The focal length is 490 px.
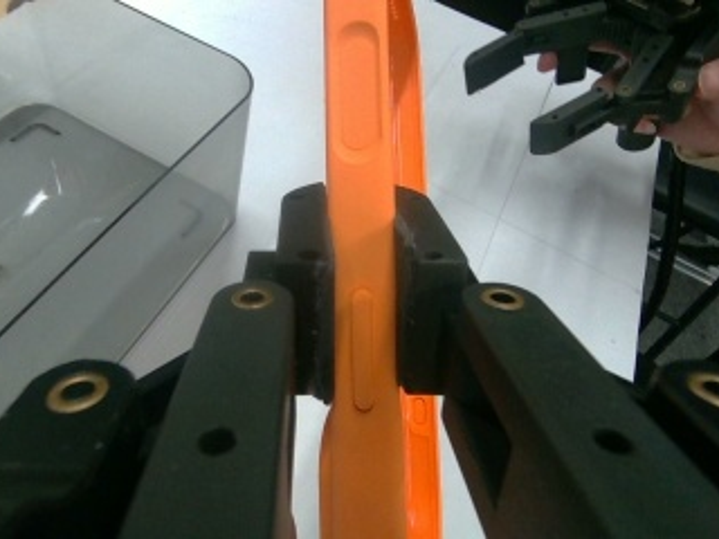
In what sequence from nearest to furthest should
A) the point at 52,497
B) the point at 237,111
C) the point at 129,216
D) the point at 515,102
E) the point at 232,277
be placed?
the point at 52,497
the point at 129,216
the point at 237,111
the point at 232,277
the point at 515,102

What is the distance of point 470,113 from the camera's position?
41.5 cm

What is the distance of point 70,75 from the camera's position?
275 millimetres

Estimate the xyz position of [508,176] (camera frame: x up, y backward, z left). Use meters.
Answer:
(0.071, -0.384, -0.113)

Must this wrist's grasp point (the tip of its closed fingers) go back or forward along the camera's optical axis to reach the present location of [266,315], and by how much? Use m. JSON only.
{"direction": "back", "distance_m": 0.034}

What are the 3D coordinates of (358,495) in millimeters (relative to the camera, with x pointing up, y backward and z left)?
(-40, -86, 0)

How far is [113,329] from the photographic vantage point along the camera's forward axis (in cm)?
20.5

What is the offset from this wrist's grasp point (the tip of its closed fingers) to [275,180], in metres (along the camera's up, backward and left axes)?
(0.054, -0.211, 0.051)

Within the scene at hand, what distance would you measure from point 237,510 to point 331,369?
46 mm

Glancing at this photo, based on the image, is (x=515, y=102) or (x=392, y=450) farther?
(x=515, y=102)

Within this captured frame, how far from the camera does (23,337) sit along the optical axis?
0.462 feet

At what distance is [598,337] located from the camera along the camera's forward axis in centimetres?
32.1

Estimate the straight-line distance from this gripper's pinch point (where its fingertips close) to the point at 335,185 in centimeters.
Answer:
1.6

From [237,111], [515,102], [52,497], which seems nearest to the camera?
[52,497]

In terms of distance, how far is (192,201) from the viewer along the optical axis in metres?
0.21

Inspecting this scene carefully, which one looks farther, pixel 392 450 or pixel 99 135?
pixel 99 135

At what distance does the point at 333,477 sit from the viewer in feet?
0.28

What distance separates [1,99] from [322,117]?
21.5 cm

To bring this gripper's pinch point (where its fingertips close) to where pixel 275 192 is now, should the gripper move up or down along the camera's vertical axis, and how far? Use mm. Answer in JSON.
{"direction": "up", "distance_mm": 46}

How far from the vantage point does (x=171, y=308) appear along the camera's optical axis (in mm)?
251

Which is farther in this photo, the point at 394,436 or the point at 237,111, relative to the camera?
the point at 237,111

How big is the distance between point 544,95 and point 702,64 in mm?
209

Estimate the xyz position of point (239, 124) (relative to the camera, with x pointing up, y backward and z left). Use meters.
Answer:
(0.066, -0.217, 0.055)

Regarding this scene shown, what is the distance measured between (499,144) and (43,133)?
33.1cm

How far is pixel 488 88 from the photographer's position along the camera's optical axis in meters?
0.44

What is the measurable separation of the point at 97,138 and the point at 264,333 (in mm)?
291
